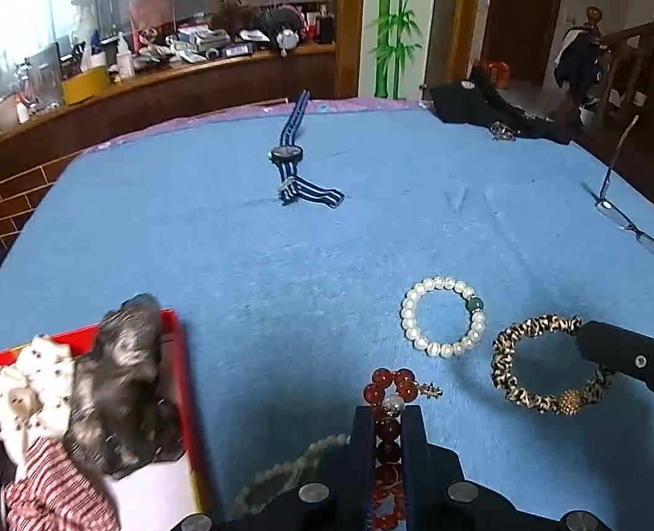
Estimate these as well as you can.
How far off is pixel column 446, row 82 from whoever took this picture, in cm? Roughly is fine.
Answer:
Maybe 80 cm.
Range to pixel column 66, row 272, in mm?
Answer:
Roughly 330 mm from the viewpoint.
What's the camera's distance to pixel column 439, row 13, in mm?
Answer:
Somewhere near 760 mm.
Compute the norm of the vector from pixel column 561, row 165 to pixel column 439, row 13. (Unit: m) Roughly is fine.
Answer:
0.55 m
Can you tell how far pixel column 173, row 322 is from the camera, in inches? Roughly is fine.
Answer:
9 in or so.
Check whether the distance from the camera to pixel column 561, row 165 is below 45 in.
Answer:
yep
